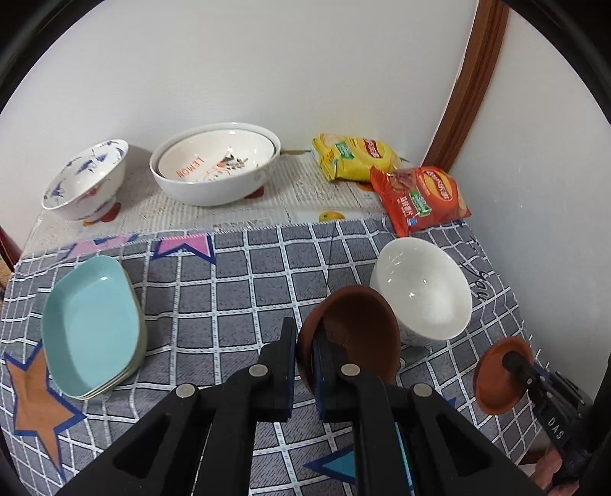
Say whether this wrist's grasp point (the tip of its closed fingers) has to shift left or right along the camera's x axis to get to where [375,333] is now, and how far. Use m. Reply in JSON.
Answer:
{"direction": "right", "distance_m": 0.044}

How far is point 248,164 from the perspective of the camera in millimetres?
358

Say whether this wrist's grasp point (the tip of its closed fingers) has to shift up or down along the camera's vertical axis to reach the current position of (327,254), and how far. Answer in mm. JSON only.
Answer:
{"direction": "up", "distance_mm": 48}

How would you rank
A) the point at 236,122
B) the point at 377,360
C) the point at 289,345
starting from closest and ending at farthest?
the point at 289,345, the point at 377,360, the point at 236,122

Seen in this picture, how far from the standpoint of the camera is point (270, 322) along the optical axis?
23.0 cm

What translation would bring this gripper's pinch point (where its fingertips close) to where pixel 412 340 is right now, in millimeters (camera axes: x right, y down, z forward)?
(102, 34, 61)

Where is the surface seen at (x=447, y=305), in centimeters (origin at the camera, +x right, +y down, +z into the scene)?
(16.7, 4.6, 22.9)

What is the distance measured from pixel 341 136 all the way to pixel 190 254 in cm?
32.8

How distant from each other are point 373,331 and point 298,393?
0.106 metres

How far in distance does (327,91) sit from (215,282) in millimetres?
389

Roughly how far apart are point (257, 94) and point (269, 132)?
9.0 cm

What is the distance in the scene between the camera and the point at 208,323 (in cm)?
21.9

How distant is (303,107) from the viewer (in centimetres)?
37.1

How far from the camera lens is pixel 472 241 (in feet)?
1.180

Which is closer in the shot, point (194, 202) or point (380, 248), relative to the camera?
point (194, 202)

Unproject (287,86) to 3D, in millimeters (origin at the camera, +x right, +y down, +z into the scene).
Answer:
(-25, -321, 330)

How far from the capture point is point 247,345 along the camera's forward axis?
0.212m

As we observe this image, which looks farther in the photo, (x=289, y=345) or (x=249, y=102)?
(x=249, y=102)

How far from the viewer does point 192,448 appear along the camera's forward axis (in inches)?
1.82

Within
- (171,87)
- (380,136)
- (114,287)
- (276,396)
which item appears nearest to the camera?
(276,396)

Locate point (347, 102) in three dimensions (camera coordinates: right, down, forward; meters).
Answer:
(0.091, -0.326, 0.379)

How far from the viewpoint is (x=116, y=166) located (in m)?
0.234

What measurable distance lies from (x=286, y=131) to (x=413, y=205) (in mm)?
278

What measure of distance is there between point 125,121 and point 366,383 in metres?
0.496

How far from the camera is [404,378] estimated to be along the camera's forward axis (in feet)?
0.686

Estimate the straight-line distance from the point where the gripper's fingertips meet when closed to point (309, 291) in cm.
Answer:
12.6

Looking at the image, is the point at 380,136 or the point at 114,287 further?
the point at 380,136
